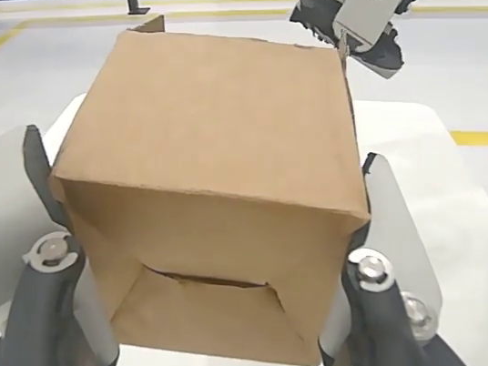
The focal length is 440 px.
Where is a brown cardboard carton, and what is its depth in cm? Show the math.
Location: (208, 178)
Edges: (52, 176), (367, 213)
Span in pixels = sqrt((367 - 52)^2 + (213 - 176)^2) = 317 px
True span ≈ 7.2 cm
Distance from the camera = focal length * true span / span in pixels = 440 * 7.2 / 317 = 10.0 cm
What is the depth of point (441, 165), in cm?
56.7
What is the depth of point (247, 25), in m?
2.868
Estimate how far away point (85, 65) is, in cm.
242.2
